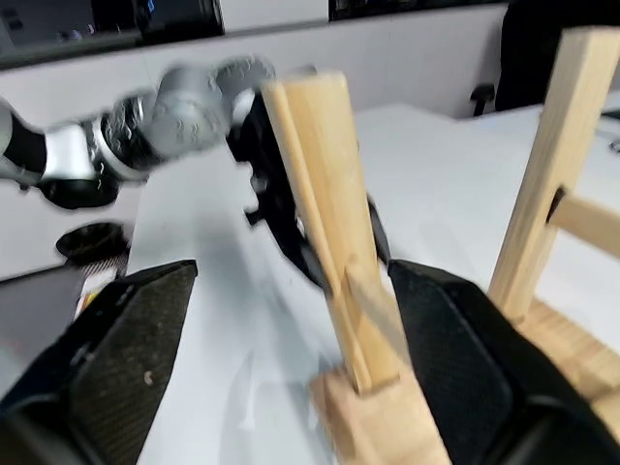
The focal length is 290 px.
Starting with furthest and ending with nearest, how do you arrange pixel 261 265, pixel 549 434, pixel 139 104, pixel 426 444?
pixel 261 265
pixel 139 104
pixel 426 444
pixel 549 434

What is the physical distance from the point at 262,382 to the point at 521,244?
0.745ft

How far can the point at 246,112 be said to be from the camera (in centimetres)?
22.0

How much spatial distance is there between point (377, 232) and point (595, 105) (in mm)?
130

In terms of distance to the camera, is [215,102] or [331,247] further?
[215,102]

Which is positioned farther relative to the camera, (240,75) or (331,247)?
(240,75)

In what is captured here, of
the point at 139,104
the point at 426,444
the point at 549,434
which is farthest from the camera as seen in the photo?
the point at 139,104

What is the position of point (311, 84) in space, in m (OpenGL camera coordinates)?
(0.004, 0.078, -0.141)

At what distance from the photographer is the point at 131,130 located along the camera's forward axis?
0.870 ft

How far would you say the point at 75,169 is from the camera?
27.7 cm

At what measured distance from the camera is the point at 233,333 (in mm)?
308

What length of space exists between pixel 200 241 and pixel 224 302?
0.454 ft

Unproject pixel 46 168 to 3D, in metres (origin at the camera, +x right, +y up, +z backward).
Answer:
(-0.237, 0.075, -0.270)

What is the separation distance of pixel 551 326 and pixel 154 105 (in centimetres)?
36.4

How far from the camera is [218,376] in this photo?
0.894 ft

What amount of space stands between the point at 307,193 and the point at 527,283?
16.6 centimetres

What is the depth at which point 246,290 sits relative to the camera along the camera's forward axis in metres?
0.353

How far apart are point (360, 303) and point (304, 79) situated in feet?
0.393

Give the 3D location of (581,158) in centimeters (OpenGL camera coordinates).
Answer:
(15.3, 5.0, -16.1)

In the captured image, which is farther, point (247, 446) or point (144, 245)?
point (144, 245)

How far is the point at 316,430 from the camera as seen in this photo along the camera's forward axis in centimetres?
23.0

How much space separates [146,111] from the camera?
9.91 inches

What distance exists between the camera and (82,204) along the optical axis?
0.955 feet
